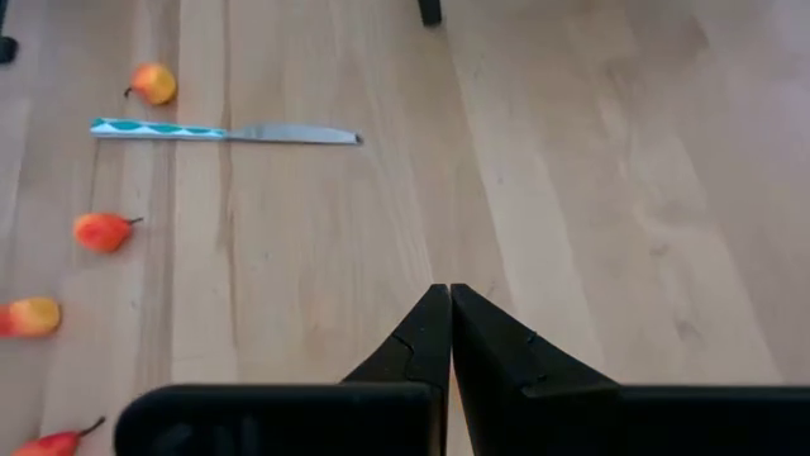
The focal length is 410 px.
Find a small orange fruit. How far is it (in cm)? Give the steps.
Position in the image: (103, 229)
Opposite edges: (101, 251), (109, 215)
Apparent size = sqrt((109 - 101)^2 + (251 - 215)^2) = 37 px
Real size ≈ 2.7 cm
Depth = focal length * real size / apparent size = 410 * 2.7 / 37 = 29.9 cm
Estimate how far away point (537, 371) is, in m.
0.061
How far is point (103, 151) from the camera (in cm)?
33.7
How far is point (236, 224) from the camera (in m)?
0.303
